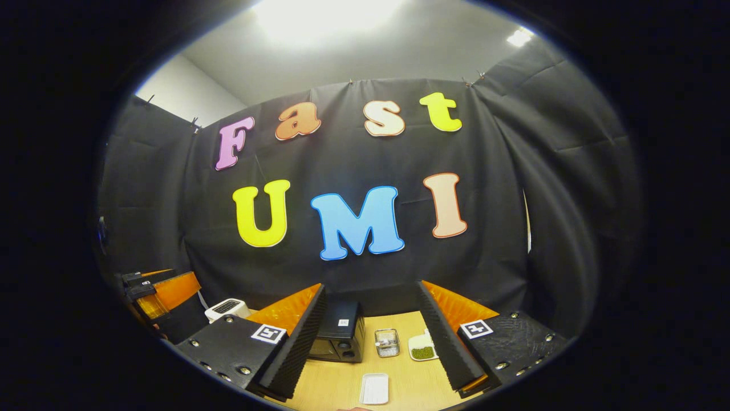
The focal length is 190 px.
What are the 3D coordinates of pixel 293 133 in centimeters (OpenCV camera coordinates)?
(-34.4, -40.5, 74.5)

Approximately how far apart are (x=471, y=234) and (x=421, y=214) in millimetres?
264

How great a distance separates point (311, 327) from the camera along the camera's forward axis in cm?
8.8

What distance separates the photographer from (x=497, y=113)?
65.8 centimetres

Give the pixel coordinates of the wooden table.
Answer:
[342,387]

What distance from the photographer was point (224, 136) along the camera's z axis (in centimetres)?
72.7

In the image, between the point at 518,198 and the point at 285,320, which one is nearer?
the point at 285,320

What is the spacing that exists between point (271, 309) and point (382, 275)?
2.210ft

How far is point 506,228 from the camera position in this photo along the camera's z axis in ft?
2.128

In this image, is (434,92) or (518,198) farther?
(434,92)

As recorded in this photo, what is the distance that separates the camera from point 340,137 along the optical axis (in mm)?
751

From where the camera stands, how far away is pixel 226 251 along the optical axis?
675 millimetres

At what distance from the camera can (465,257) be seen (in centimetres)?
69.7

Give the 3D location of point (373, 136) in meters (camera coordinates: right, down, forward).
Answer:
(0.034, -0.369, 0.753)

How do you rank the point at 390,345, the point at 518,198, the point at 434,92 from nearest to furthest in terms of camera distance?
the point at 390,345, the point at 518,198, the point at 434,92

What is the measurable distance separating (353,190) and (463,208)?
0.487m

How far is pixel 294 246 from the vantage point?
2.342 ft

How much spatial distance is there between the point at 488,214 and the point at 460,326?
80.1 centimetres
